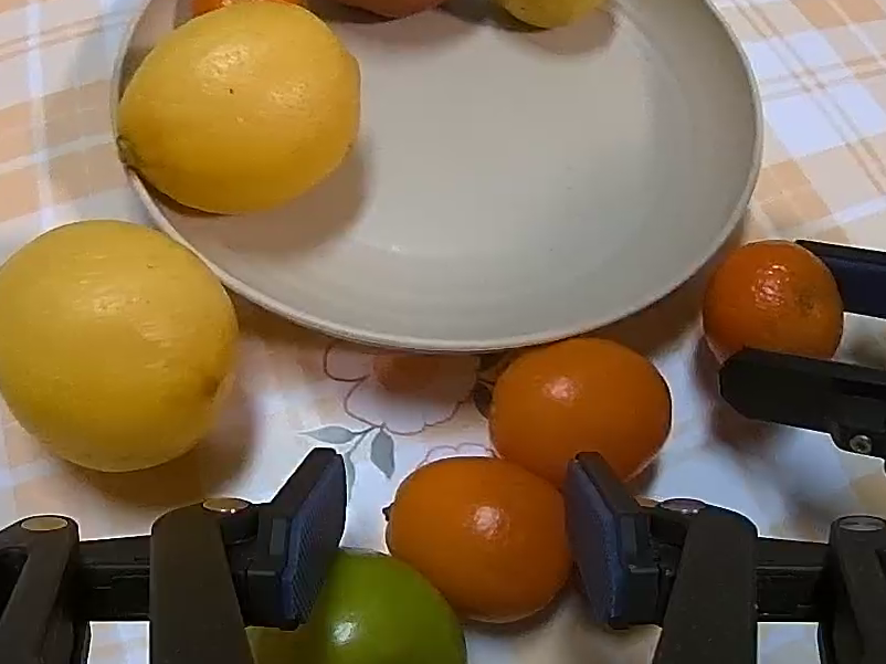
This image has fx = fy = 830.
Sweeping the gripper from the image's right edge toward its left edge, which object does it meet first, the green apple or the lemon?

the green apple

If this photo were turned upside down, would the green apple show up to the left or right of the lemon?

left

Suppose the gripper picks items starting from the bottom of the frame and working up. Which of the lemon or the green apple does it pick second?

the lemon

